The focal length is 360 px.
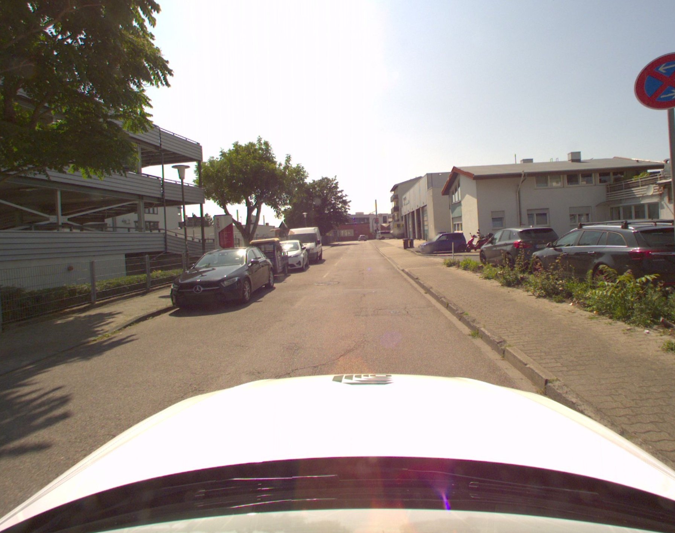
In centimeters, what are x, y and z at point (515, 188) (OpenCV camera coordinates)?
(1332, -570, 2585)

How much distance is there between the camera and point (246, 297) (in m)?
9.42

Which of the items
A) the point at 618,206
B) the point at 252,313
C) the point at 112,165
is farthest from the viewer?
the point at 618,206

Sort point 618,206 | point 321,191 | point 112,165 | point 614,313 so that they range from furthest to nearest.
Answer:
point 321,191
point 618,206
point 112,165
point 614,313

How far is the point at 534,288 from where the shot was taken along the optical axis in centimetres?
774

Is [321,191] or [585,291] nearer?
[585,291]

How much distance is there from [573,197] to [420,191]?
26.5 meters

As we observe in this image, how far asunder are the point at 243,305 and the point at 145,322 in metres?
2.06

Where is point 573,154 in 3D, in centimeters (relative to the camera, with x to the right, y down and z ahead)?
(1947, -908, 2808)

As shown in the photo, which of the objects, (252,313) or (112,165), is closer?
(252,313)

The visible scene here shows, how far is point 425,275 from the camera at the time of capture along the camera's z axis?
40.7ft

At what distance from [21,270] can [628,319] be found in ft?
60.7

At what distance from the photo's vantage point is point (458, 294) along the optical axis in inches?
324

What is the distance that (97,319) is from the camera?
26.4 feet

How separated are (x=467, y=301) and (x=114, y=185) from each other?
18.3 metres

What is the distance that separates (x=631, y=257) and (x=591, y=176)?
24.6 m

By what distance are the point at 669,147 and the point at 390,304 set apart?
552 centimetres

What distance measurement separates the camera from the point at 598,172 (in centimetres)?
2437

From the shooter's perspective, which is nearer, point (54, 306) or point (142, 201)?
point (54, 306)

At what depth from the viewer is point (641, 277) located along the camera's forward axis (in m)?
5.10

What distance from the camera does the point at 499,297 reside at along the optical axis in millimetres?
7510

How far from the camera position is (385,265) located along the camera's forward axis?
19350 millimetres

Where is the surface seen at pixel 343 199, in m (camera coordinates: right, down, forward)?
(1.37, -12.90, 69.07)
